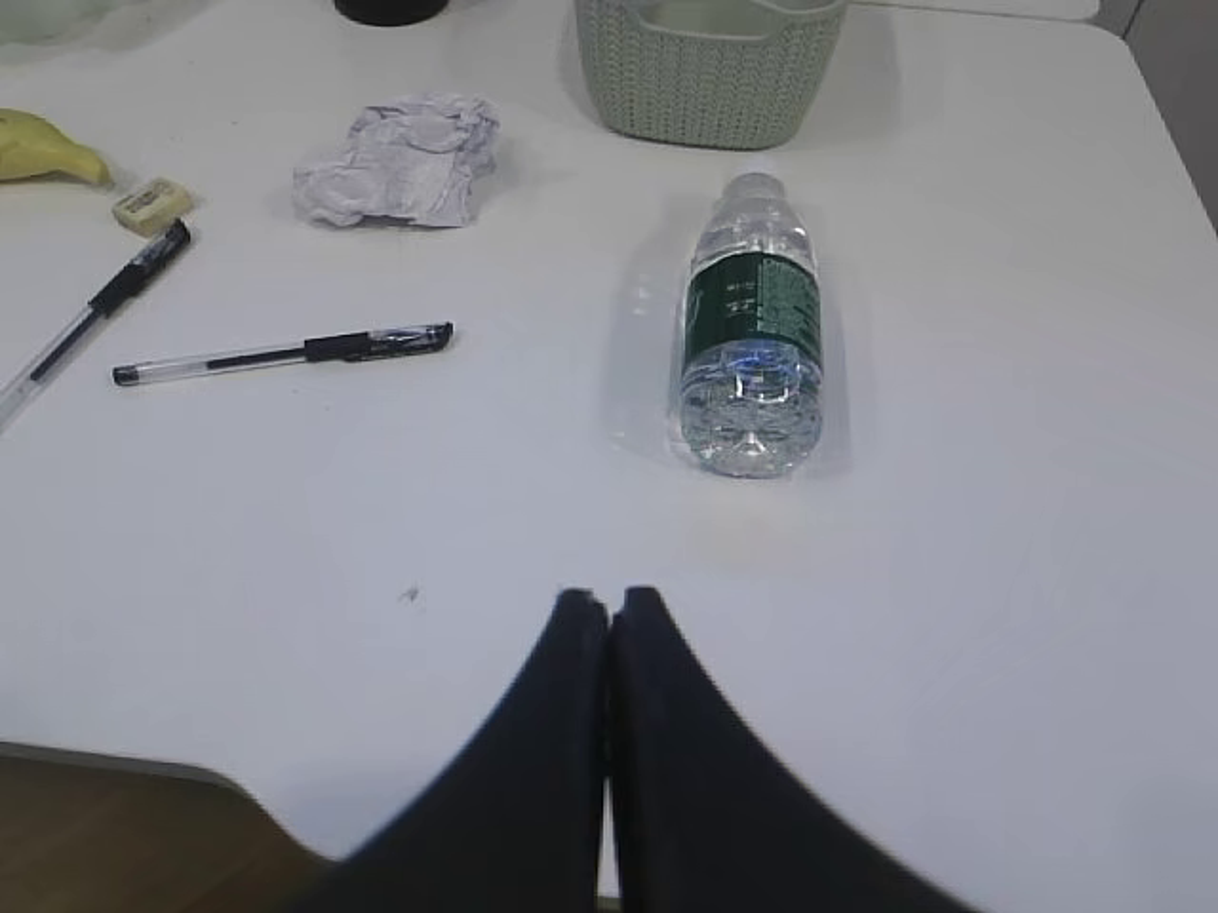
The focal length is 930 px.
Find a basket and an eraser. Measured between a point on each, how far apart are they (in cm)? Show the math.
Basket: at (720, 75), depth ≈ 50.7 cm
Eraser: at (155, 204), depth ≈ 48.9 cm
Gap across the image ≈ 30.5 cm
Depth gap = 50.7 − 48.9 = 1.8 cm
Straight-line distance = √(gap across the image² + depth gap²) = √(30.5² + 1.8²) = 30.6 cm
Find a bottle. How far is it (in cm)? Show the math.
Pixel: (750, 352)
Edge pixels: (684, 324), (819, 324)
Span in the image = 819 − 684 = 135 px
True span ≈ 5.7 cm
Depth = focal length × true span / span in the image = 930 × 5.7 / 135 = 39.3 cm
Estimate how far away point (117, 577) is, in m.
0.369
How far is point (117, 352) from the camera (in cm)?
44.0
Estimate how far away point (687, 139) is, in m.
0.550
